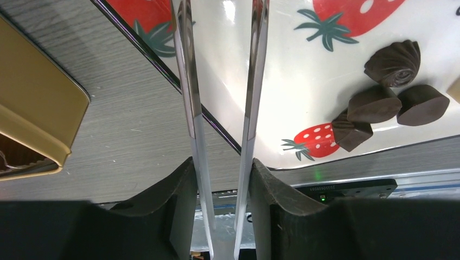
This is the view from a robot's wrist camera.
**To grab the printed strawberry at [313, 143], should the operator jog the gripper to the right or left, as seen in the camera image?
[A] left [B] right**
B

**Which half of the frame is the worse place to drop a tool that must not touch the printed strawberry at [313, 143], left or right?
[A] right [B] left**
A

**Suppose the lens is sharp at the distance of the printed strawberry at [313, 143]. Is the chocolate at [391, 66] blurry from being behind the focus or in front of the focus?
[A] behind the focus [B] in front of the focus**
B

**If a left-to-right scan line sweeps across the photo, does it pass the gripper before or after the chocolate at [391, 66]?
[A] after [B] before**
B

**If the photo is revealed on screen with a downward wipe, which of the printed strawberry at [313, 143] or the chocolate at [391, 66] shows up first?
[A] the printed strawberry [B] the chocolate**
B

